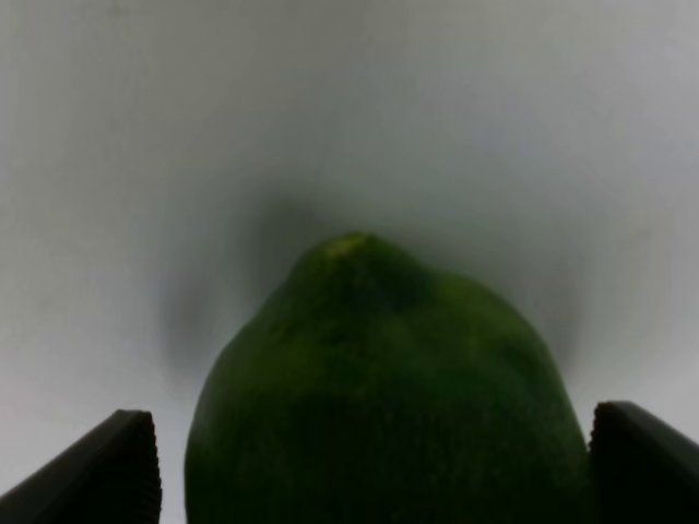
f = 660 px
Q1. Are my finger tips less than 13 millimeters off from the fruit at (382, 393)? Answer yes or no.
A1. no

